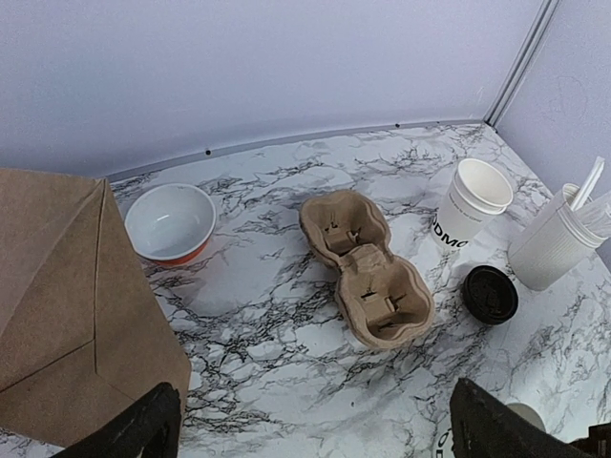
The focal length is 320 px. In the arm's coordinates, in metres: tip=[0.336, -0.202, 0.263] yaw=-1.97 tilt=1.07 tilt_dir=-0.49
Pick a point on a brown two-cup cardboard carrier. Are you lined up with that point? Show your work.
Brown two-cup cardboard carrier: at (368, 268)
Going straight down, the gripper lands at: (277, 428)
Error right in the picture ≈ 0.094 m
Error up in the picture ≈ 0.173 m
Picture right, in the arm's axes = (cos(yaw), sin(yaw)) = (cos(-1.97), sin(-1.97)) = (-0.389, -0.921)
Picture up, in the arm's axes = (-sin(yaw), cos(yaw)) = (0.921, -0.389)
Move = error right × picture right + error up × picture up = 0.094 × (-0.389, -0.921) + 0.173 × (0.921, -0.389) = (0.123, -0.154) m
New position = tip + move = (0.336, -0.202) + (0.123, -0.154) = (0.459, -0.356) m
Distance to move = √(0.123² + (-0.154)²) = 0.197 m
Lined up (within 0.02 m)? 0.197 ≥ 0.02, so no
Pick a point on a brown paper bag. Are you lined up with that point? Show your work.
Brown paper bag: at (67, 316)
Going straight down, the gripper lands at: (277, 428)
Error right in the picture ≈ -0.108 m
Error up in the picture ≈ 0.026 m
Picture right, in the arm's axes = (cos(yaw), sin(yaw)) = (cos(-1.97), sin(-1.97)) = (-0.389, -0.921)
Picture up, in the arm's axes = (-sin(yaw), cos(yaw)) = (0.921, -0.389)
Move = error right × picture right + error up × picture up = -0.108 × (-0.389, -0.921) + 0.026 × (0.921, -0.389) = (0.066, 0.089) m
New position = tip + move = (0.336, -0.202) + (0.066, 0.089) = (0.402, -0.113) m
Distance to move = √(0.066² + 0.089²) = 0.111 m
Lined up (within 0.02 m)? 0.111 ≥ 0.02, so no
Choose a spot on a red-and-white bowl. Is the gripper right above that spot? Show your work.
Red-and-white bowl: at (173, 222)
Going straight down, the gripper lands at: (277, 428)
Error right in the picture ≈ -0.153 m
Error up in the picture ≈ 0.241 m
Picture right, in the arm's axes = (cos(yaw), sin(yaw)) = (cos(-1.97), sin(-1.97)) = (-0.389, -0.921)
Picture up, in the arm's axes = (-sin(yaw), cos(yaw)) = (0.921, -0.389)
Move = error right × picture right + error up × picture up = -0.153 × (-0.389, -0.921) + 0.241 × (0.921, -0.389) = (0.281, 0.047) m
New position = tip + move = (0.336, -0.202) + (0.281, 0.047) = (0.617, -0.155) m
Distance to move = √(0.281² + 0.047²) = 0.285 m
Lined up (within 0.02 m)? 0.285 ≥ 0.02, so no
